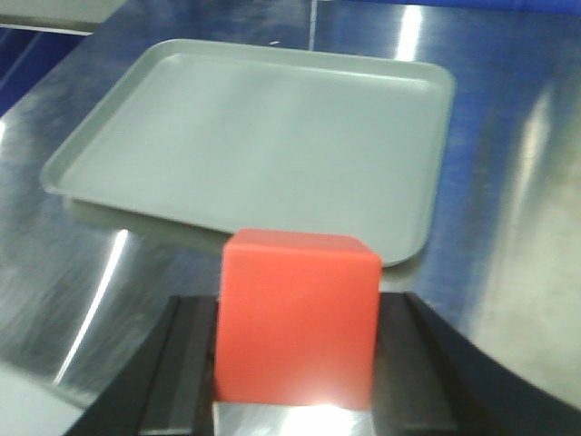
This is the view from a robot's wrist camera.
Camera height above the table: 28cm
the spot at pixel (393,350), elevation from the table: 19cm
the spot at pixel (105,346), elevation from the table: 0cm
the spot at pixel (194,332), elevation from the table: 20cm
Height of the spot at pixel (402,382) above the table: 20cm
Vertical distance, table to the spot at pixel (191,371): 20cm
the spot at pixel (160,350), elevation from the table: 20cm
